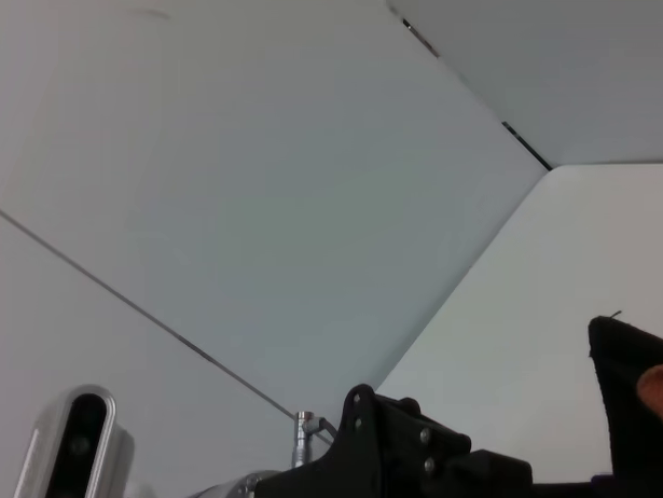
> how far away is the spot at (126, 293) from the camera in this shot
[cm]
61.5
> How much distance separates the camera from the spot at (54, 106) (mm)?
575
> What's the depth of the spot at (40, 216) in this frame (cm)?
58.2
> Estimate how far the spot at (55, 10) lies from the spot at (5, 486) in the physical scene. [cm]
42.7
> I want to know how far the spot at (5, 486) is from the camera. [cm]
60.3
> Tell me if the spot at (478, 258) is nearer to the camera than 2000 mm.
Yes
